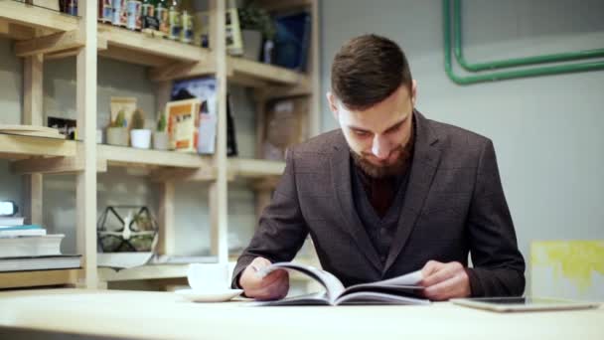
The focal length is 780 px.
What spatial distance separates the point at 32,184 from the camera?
2668mm

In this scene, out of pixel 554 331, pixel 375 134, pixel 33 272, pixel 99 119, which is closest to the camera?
pixel 554 331

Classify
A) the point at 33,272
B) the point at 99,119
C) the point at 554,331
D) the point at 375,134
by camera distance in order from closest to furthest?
the point at 554,331
the point at 375,134
the point at 33,272
the point at 99,119

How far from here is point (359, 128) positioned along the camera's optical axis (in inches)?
66.2

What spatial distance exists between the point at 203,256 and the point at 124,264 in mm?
455

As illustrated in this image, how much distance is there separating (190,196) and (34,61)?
961 mm

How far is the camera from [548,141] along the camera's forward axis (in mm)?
3076

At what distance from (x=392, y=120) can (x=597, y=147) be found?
1.60 metres

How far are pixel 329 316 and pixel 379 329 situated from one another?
6.4 inches

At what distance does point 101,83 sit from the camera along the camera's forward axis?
303cm

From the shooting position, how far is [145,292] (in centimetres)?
183

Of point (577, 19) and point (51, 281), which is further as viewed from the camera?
point (577, 19)

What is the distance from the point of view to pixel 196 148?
9.97ft

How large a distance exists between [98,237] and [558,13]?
1940 millimetres

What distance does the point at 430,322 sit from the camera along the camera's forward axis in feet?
3.60

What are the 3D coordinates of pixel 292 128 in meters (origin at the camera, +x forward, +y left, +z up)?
(3.68, 0.04, 0.19)

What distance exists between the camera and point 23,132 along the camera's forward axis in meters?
2.29

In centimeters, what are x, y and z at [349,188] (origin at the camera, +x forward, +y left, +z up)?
(187, -11, -4)

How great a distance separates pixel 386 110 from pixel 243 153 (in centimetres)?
213

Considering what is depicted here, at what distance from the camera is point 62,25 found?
2490 millimetres

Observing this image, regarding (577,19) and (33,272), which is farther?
(577,19)

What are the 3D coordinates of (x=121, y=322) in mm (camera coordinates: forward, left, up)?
(1304, 300, -254)

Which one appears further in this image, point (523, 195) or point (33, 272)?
point (523, 195)
